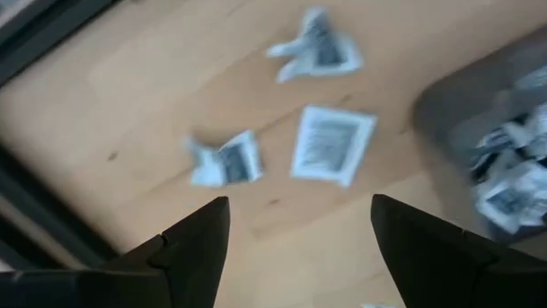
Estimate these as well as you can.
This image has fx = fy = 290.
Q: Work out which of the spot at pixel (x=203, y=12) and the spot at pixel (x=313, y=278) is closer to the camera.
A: the spot at pixel (x=203, y=12)
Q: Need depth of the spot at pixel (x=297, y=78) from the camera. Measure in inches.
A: 7.5 inches
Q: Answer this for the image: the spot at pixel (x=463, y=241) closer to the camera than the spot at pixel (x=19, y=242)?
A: yes
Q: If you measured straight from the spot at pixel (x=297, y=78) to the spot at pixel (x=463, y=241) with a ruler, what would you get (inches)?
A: 5.7 inches
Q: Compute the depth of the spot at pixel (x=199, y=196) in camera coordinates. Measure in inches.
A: 9.1 inches
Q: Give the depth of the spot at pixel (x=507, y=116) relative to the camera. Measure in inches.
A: 7.6 inches
